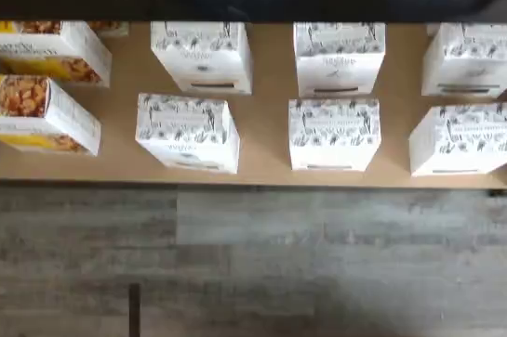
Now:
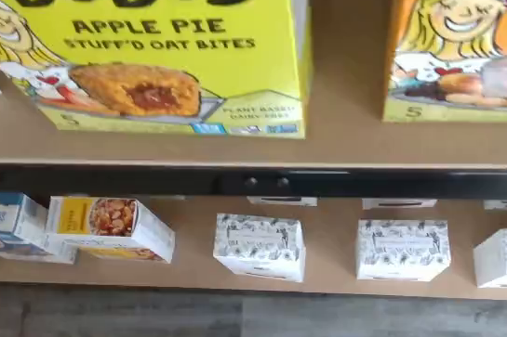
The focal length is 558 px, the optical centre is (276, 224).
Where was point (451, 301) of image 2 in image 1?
[387, 192]
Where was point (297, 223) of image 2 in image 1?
[224, 103]
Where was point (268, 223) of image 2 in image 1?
[193, 103]
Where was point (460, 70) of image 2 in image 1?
out of view
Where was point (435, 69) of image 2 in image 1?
out of view
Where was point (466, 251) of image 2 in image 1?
[401, 137]
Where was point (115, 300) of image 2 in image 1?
[42, 197]
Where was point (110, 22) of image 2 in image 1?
out of view
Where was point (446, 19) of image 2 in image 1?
out of view
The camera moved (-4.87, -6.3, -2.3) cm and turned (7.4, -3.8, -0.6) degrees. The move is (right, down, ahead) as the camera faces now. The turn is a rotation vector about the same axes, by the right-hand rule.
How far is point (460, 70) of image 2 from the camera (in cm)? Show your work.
Match in image 1: out of view, so can't triangulate
Estimated depth ≈ 26.9 cm
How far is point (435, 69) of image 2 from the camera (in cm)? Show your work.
Match in image 1: out of view, so can't triangulate
Estimated depth ≈ 27.0 cm
